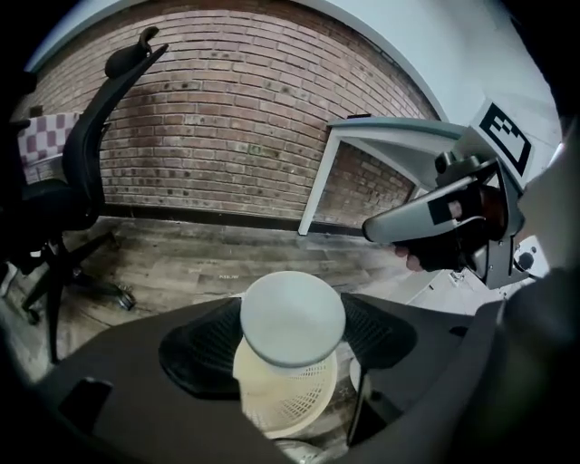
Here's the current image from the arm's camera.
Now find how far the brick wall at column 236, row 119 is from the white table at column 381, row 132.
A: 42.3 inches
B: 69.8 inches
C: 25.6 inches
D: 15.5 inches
C
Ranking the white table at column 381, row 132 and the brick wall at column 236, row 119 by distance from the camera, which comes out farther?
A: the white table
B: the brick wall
B
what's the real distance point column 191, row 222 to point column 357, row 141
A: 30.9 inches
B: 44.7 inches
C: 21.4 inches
B
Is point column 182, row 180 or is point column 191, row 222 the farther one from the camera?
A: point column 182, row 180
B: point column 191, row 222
B
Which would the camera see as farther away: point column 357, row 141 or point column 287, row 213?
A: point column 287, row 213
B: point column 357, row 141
A
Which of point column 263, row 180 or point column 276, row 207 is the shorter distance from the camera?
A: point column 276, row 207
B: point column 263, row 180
B
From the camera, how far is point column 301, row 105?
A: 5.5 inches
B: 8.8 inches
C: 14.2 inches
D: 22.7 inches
D
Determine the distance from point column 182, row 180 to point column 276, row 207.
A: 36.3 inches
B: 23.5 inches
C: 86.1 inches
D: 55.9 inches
B
